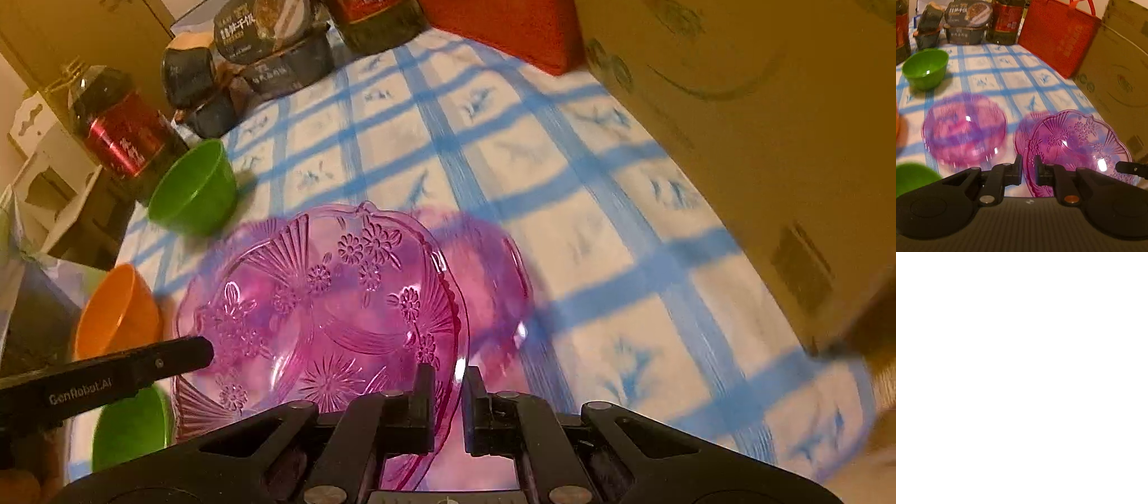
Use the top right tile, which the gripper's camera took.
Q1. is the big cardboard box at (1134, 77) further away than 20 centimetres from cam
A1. Yep.

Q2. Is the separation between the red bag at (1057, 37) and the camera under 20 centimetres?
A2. Nope.

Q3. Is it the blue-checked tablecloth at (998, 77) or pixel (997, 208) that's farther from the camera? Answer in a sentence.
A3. In terms of distance to the camera, between the blue-checked tablecloth at (998, 77) and pixel (997, 208) the larger belongs to the blue-checked tablecloth at (998, 77).

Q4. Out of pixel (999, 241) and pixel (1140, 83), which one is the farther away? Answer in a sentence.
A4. Ranking pixel (999, 241) and pixel (1140, 83) by depth, the farther comes out as pixel (1140, 83).

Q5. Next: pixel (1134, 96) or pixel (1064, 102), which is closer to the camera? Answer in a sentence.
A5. Between pixel (1134, 96) and pixel (1064, 102), the lens is nearest to pixel (1134, 96).

